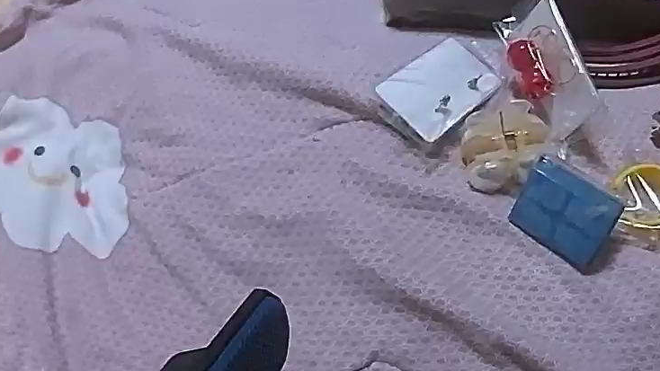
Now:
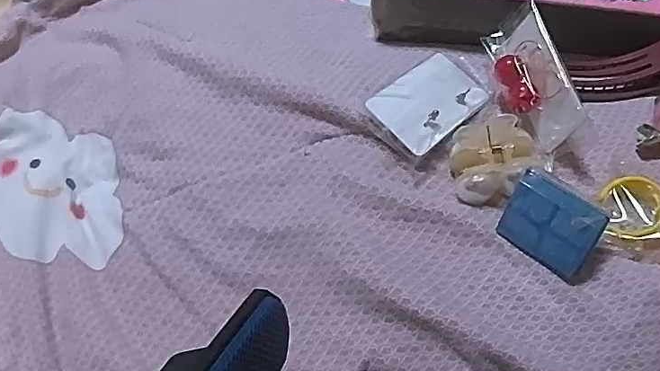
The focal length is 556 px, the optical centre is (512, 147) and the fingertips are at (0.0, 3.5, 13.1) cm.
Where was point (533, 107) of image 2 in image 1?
[546, 93]
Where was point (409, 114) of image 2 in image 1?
[420, 100]
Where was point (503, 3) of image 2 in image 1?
out of view
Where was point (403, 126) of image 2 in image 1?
[414, 112]
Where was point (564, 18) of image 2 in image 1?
[577, 3]
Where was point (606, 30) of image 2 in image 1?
[620, 15]
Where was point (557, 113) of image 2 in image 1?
[571, 99]
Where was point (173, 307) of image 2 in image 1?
[179, 297]
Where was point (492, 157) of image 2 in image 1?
[505, 144]
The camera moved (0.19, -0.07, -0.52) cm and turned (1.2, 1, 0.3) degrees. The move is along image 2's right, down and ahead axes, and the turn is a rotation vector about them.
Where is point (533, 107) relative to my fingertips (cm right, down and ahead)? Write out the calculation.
Same point in image 1: (546, 93)
Lens distortion: small
Without the rotation = (546, 93) rotated by (-1.2, -1, -0.3) degrees = (536, 105)
Disparity in x = 536 - 533 = 3 px, too small to triangulate
Estimated depth ≈ 29.7 cm
Right of the camera = (x - centre x) × depth / focal length = (533 - 512) × 29.7 / 556 = 1.1 cm
Down from the camera = (y - centre y) × depth / focal length = (107 - 147) × 29.7 / 556 = -2.1 cm
From the fingertips = (right, down, depth) - fingertips = (1.1, -2.1, 29.7) - (0.0, 3.5, 13.1) = (1.1, -5.6, 16.6) cm
Between the fingers? no
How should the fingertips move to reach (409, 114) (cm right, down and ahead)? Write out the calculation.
Same point in image 1: (420, 100)
Lens distortion: small
Without the rotation = (420, 100) rotated by (-1.2, -1, -0.3) degrees = (410, 112)
Disparity in y = 112 - 114 = -2 px, too small to triangulate
Estimated depth ≈ 28.1 cm
Right of the camera = (x - centre x) × depth / focal length = (409 - 512) × 28.1 / 556 = -5.2 cm
Down from the camera = (y - centre y) × depth / focal length = (114 - 147) × 28.1 / 556 = -1.7 cm
From the fingertips = (right, down, depth) - fingertips = (-5.2, -1.7, 28.1) - (0.0, 3.5, 13.1) = (-5.2, -5.2, 15.0) cm
Between the fingers? no
